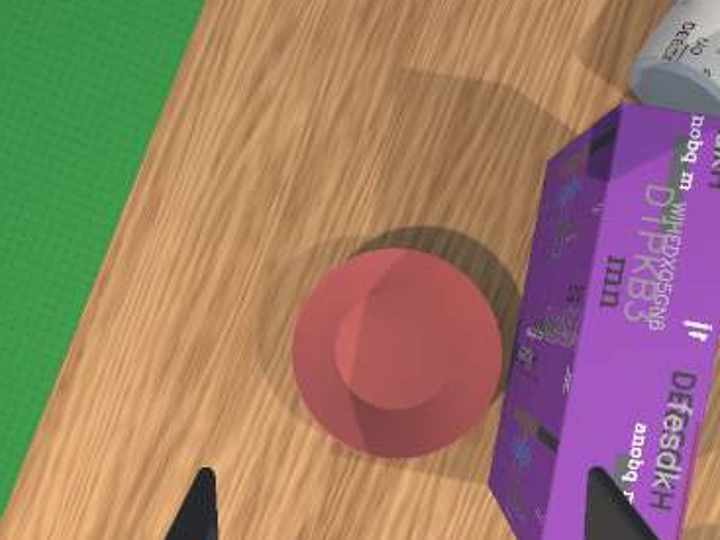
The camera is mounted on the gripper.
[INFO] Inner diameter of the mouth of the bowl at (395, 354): 14.2 centimeters
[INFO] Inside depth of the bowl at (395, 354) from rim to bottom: 2.9 centimeters
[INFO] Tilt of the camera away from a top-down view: 3 degrees
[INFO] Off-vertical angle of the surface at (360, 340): 90 degrees
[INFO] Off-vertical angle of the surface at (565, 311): 0 degrees
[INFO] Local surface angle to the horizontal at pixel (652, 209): 0 degrees
